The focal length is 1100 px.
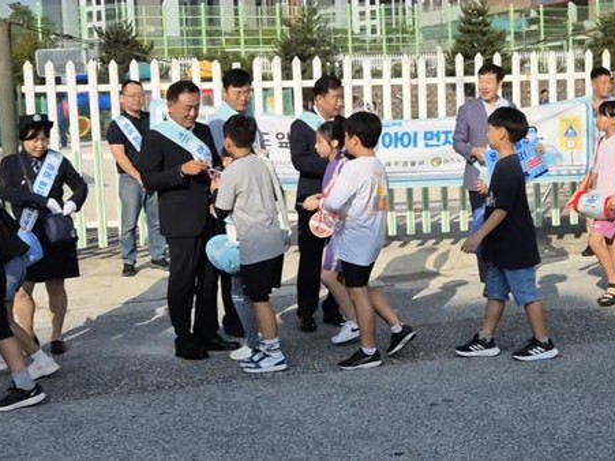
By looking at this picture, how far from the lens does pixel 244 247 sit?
6.44 metres

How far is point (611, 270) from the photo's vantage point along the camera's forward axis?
833 cm

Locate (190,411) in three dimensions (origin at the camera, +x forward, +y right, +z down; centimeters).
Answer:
(572, -61, 94)

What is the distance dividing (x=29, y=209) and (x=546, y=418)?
10.8 feet

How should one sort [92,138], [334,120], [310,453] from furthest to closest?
[92,138] > [334,120] > [310,453]

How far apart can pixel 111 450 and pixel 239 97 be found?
3.06m

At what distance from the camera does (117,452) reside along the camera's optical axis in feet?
16.7

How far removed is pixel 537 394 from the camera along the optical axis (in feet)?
19.3

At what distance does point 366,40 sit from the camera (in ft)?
171

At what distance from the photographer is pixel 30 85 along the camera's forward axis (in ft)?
32.7

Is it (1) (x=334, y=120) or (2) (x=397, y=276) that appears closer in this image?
(1) (x=334, y=120)

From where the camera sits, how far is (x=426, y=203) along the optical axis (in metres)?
11.1

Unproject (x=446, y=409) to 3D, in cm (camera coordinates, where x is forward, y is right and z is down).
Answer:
(566, 71, 92)

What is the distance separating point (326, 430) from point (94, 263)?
18.5 feet

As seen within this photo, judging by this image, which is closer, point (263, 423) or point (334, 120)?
point (263, 423)

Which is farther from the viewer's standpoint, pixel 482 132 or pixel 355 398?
pixel 482 132

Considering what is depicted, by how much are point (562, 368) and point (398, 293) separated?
2621mm

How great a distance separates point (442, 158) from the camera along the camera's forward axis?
10.6 meters

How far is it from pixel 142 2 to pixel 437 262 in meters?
50.2

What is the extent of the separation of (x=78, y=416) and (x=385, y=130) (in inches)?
217

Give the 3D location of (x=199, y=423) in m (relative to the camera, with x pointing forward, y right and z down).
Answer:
(5.51, -0.54, 0.97)

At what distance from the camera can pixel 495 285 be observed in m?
6.76

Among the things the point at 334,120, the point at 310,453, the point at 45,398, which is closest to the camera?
the point at 310,453
